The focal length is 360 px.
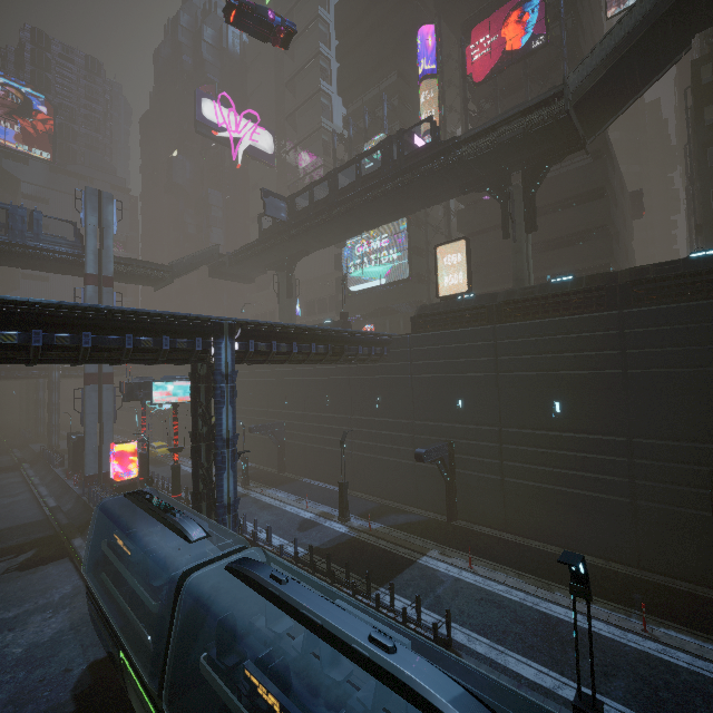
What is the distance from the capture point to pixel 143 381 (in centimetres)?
2677

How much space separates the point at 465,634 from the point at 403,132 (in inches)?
1172

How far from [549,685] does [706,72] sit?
38435 millimetres

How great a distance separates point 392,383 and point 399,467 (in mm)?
5949

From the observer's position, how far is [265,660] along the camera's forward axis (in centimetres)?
674

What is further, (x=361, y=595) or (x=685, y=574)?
(x=685, y=574)

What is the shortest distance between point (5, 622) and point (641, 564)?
2872 centimetres

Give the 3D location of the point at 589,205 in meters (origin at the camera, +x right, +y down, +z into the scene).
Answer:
(17.58, -11.37, 26.86)

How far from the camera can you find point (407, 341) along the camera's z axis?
986 inches

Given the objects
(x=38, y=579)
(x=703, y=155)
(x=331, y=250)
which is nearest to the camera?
(x=38, y=579)

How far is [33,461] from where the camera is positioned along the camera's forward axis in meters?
46.3

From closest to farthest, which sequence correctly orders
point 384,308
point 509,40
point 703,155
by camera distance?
point 703,155 → point 509,40 → point 384,308

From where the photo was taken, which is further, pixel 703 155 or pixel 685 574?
pixel 703 155

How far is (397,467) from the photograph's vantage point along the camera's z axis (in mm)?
25516

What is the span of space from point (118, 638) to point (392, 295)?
3431cm

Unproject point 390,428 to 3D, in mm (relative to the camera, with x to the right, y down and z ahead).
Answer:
(2475, 5234, 25969)

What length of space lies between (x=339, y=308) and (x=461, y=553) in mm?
32209

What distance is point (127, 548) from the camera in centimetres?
1077

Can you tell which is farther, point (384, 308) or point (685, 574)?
point (384, 308)

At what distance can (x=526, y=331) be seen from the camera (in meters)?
19.7

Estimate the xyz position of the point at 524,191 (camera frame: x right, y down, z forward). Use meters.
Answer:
(10.97, -10.83, 23.33)

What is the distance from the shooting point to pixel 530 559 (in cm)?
1744

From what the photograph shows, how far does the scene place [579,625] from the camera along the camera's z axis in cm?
1291
